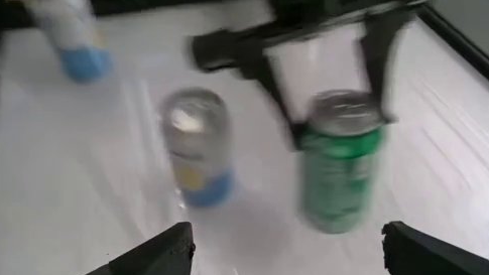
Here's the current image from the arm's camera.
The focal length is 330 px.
> What lateral and vertical jog brings the TCP onto the line toward the green can?
A: left by 4.6 cm / up by 0.4 cm B: right by 4.6 cm / up by 0.4 cm
B
> Forward gap along the gripper's axis between gripper tips and the green can?
A: 18.9 cm B: 8.5 cm C: 12.7 cm D: 28.2 cm
C
